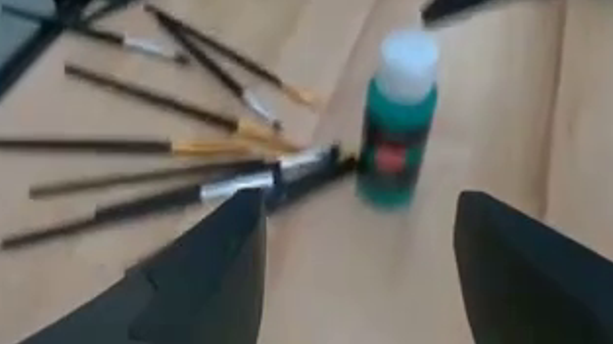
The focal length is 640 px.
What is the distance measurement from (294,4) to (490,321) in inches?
16.06

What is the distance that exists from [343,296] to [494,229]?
23.6 centimetres

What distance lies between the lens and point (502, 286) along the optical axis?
86 millimetres

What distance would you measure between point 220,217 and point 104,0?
421mm

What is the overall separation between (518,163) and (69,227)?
0.257 metres

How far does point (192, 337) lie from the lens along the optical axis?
6.3 cm

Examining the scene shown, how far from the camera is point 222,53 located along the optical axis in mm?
431

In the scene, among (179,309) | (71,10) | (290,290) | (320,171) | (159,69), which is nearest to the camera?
(179,309)

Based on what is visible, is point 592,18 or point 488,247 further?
point 592,18

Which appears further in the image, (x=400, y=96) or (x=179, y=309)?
(x=400, y=96)

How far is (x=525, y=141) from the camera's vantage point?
386 millimetres

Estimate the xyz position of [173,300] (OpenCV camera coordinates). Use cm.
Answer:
(-1.4, 1.4, 6.8)

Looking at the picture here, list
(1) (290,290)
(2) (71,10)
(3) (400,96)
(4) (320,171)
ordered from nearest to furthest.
(3) (400,96) → (1) (290,290) → (4) (320,171) → (2) (71,10)

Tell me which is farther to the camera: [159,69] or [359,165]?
[159,69]

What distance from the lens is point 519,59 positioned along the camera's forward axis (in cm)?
43.6

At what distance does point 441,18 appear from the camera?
9.54 inches

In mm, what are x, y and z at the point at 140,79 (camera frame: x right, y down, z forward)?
(-109, -61, 416)

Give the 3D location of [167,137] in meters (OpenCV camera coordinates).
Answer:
(-0.084, -0.021, 0.383)

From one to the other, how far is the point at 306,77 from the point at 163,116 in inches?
3.80

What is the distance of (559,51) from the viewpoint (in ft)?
1.447

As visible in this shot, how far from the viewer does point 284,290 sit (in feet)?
1.047

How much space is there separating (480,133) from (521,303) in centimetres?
32.2

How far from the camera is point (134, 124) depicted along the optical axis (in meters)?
0.389
